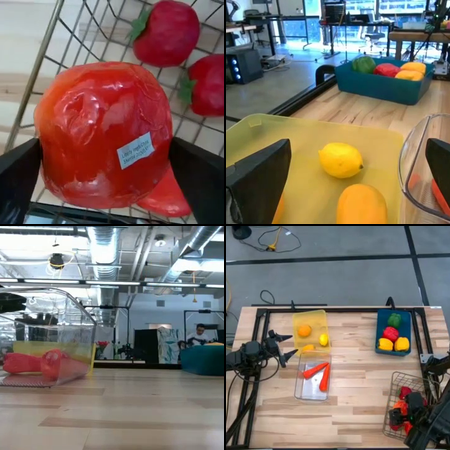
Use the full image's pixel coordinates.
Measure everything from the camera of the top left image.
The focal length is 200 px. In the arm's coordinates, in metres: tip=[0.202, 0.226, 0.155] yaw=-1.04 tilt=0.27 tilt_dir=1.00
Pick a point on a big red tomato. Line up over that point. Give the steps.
Big red tomato: pixel (102, 134)
Going straight down, the gripper lands at: (106, 147)
Gap right in the image: about -0.001 m
Gap up in the image: about 0.012 m
Image right, in the arm's axes = (cos(yaw), sin(yaw)) = (cos(-1.04), sin(-1.04)) = (0.506, -0.862)
Image up, in the arm's axes = (-sin(yaw), cos(yaw)) = (0.862, 0.506)
Move = gap right * image right + gap up * image up = -0.001 * (0.506, -0.862) + 0.012 * (0.862, 0.506) = (0.010, 0.007) m
Target = tip + move = (0.202, 0.226) + (0.010, 0.007) = (0.212, 0.233) m
Length of the move = sqrt(0.010^2 + 0.007^2) = 0.012 m
Lined up to begin with (within 0.02 m)? 0.012 < 0.02, so yes
